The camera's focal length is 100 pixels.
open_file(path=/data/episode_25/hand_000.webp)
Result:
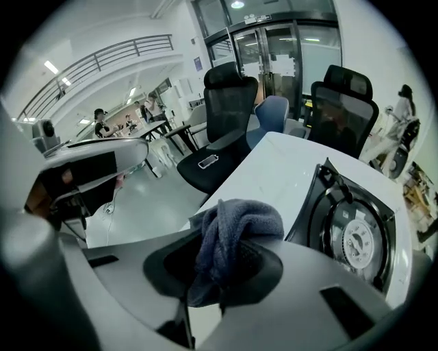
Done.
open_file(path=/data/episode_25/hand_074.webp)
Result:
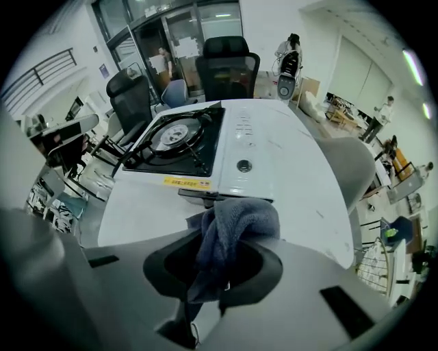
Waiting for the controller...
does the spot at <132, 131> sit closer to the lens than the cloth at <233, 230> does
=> nope
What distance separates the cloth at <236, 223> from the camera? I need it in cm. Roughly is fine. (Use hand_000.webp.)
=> Its depth is about 8 cm.
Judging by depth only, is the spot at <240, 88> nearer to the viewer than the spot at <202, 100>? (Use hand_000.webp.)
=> yep
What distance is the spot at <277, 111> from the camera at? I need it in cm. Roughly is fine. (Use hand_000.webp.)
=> About 82 cm from the camera.
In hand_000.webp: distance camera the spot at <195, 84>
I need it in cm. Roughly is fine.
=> Its depth is about 289 cm.
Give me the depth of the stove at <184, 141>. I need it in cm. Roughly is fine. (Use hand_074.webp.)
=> That's 20 cm.
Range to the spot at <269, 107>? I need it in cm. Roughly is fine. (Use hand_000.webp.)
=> 90 cm or so.
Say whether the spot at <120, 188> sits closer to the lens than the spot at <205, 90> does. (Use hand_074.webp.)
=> yep
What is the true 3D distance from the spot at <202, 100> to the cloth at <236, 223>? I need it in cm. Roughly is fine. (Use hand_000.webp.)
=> My estimate is 412 cm.
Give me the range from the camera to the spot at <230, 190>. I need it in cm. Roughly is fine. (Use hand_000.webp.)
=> The camera is 26 cm from the spot at <230, 190>.
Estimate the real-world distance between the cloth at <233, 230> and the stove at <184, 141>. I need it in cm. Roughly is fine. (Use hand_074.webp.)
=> About 18 cm apart.
